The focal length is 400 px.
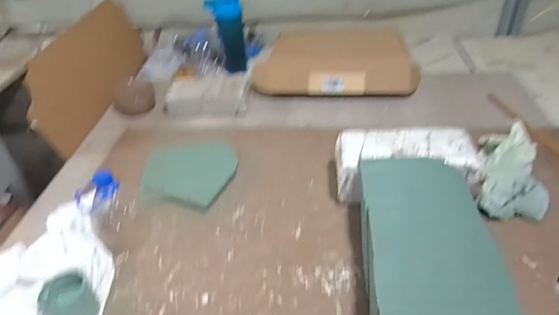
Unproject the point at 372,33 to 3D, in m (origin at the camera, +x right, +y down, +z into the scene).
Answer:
(0.288, -0.383, 1.235)

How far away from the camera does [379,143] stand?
719mm

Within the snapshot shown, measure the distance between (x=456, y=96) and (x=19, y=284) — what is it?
40.30 inches

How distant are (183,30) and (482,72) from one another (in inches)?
39.45

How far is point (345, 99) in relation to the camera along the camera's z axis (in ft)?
3.453

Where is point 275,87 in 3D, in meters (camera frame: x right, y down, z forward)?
(-0.012, -0.190, 1.085)

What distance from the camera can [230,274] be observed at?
641 mm

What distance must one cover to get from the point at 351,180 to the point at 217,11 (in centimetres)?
73.3

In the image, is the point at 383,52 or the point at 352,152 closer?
the point at 352,152

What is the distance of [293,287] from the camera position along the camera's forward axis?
2.021 ft

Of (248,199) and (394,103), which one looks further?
(394,103)

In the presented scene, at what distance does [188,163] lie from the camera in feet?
2.664

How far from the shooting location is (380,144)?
2.356ft

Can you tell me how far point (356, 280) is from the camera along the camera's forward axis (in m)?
0.619

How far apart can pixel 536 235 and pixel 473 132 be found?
32.9 cm

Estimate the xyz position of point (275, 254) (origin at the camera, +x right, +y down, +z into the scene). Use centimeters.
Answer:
(-0.7, 16.2, 66.7)

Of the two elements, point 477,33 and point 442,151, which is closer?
point 442,151

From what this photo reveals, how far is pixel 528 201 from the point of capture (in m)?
0.712

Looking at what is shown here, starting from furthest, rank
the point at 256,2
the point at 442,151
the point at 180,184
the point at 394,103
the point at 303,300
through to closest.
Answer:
1. the point at 256,2
2. the point at 394,103
3. the point at 180,184
4. the point at 442,151
5. the point at 303,300

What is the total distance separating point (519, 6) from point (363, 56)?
2.008 feet

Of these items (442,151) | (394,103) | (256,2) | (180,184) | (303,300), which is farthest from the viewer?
(256,2)

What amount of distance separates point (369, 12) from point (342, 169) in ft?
2.879

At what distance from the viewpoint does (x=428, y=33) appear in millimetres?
1388
